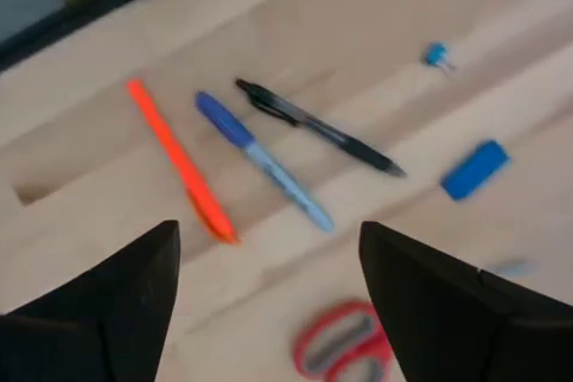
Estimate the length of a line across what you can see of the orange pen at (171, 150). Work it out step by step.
Real size ≈ 13.9 cm
Edges: (128, 82), (230, 243)
Size in the image = √((230 - 128)² + (243 - 82)²) = 191 px
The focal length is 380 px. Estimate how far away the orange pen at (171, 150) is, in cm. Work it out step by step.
Depth = focal length · real size / size in the image = 380 · 13.9 / 191 = 27.7 cm
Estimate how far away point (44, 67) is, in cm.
27.6
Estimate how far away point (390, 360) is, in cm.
29.5
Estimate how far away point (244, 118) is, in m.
0.284
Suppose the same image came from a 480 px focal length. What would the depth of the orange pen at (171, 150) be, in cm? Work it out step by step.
Depth = focal length · real size / size in the image = 480 · 13.9 / 191 = 34.9 cm
